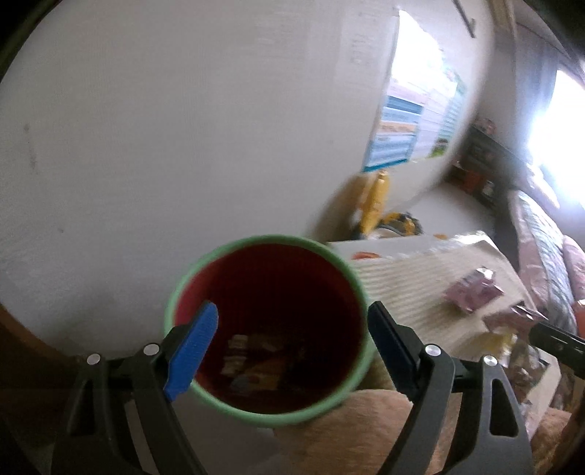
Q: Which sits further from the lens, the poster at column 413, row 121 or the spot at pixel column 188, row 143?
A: poster at column 413, row 121
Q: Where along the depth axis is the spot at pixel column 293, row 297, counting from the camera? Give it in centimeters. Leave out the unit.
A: 36
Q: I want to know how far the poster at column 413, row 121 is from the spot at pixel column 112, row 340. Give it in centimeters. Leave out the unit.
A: 124
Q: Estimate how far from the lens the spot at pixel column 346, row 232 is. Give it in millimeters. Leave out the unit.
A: 907
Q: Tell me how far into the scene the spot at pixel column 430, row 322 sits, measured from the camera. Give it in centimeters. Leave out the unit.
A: 28
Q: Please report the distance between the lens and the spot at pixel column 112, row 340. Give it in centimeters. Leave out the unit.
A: 40
